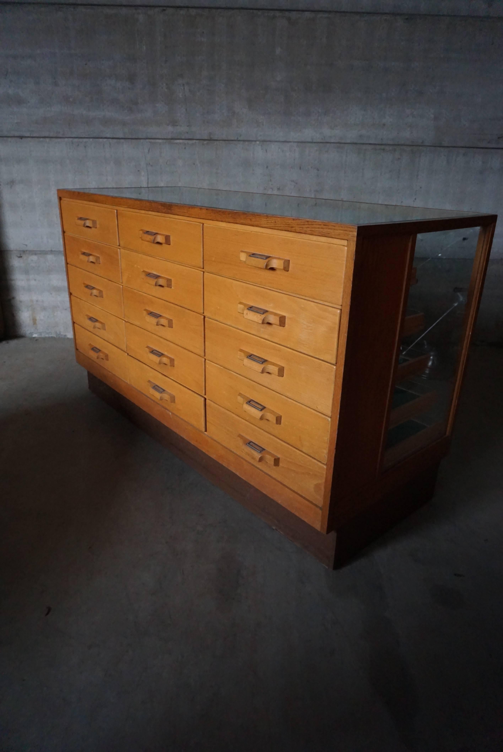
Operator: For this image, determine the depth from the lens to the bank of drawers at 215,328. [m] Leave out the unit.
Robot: 2.21
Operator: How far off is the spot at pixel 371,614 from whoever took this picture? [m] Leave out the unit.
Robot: 1.95
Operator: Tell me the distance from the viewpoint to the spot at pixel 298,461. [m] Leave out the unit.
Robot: 2.02
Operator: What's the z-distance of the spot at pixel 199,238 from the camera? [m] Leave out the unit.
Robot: 2.18
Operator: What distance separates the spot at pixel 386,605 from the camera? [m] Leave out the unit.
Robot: 1.99
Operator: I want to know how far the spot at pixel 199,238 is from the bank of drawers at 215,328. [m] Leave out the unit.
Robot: 0.32
